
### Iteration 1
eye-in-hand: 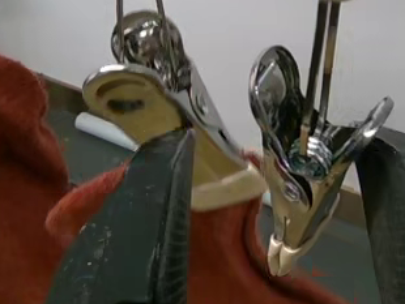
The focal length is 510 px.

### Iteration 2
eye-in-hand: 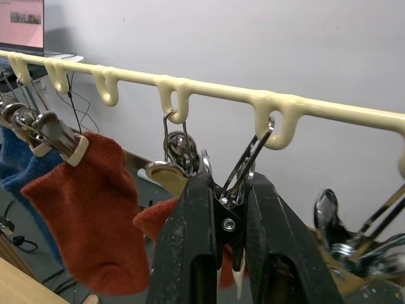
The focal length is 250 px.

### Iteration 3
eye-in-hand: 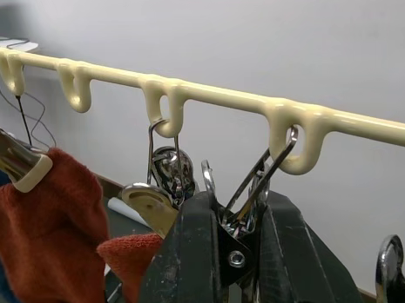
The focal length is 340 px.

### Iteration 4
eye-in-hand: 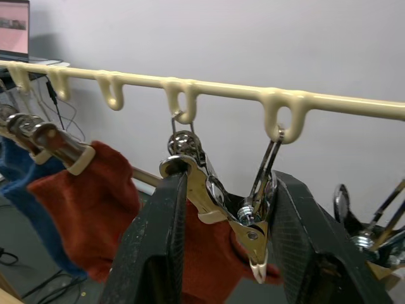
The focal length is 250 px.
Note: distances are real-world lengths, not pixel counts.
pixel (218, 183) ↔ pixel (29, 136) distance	12.7 centimeters
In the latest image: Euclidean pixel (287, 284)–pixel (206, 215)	4.8 centimeters
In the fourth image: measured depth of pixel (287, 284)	7.5 centimeters
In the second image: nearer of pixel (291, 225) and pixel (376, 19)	Pixel (291, 225)
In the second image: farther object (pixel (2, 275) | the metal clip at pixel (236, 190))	Pixel (2, 275)
